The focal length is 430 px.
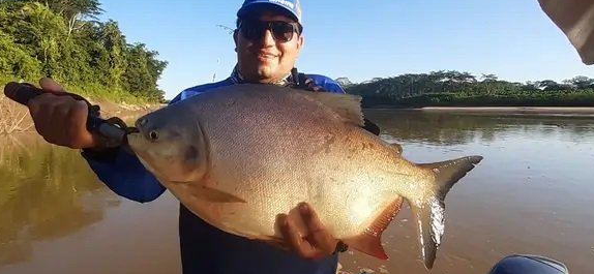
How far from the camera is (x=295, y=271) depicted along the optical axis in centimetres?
211

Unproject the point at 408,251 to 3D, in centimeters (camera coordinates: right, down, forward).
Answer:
(169, 176, 689)

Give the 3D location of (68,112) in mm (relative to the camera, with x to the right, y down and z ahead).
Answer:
(-877, -95, 1598)

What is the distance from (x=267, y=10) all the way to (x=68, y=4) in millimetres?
54753

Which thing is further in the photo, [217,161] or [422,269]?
[422,269]

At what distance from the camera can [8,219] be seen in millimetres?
7725

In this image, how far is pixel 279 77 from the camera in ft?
8.39

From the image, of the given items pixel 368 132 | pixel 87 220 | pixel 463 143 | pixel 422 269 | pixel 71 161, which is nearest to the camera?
pixel 368 132

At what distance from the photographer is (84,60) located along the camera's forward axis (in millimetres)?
42206

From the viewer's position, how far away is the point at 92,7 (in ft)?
169

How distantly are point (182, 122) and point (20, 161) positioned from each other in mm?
14848

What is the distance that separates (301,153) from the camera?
1679mm

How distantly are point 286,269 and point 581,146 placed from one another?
75.3ft

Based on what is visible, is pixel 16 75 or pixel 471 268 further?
pixel 16 75

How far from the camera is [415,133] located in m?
28.7

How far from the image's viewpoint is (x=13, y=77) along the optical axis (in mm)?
30378

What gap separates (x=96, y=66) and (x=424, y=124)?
33743 millimetres

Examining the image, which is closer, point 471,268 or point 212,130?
point 212,130

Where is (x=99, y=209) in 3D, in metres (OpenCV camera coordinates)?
(-4.13, 1.52, 8.81)

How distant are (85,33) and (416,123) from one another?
3759 centimetres

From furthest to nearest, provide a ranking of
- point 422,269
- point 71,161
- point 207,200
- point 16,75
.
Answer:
point 16,75 > point 71,161 > point 422,269 > point 207,200

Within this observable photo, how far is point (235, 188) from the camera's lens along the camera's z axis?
5.15 ft

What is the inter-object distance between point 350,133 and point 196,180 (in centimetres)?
64
